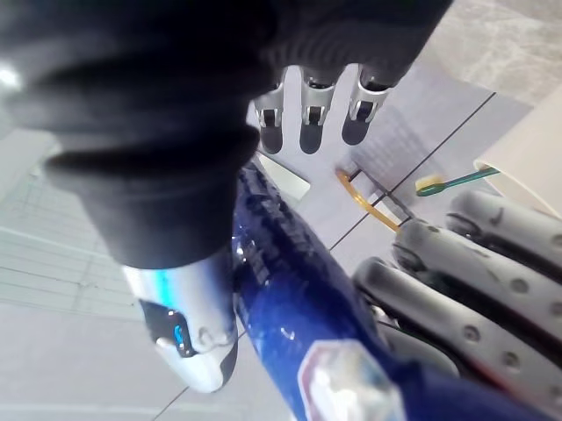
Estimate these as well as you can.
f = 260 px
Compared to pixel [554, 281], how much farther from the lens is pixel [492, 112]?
51.7 centimeters
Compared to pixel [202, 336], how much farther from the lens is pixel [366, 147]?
50.5 centimeters
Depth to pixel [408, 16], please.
6.1 centimeters
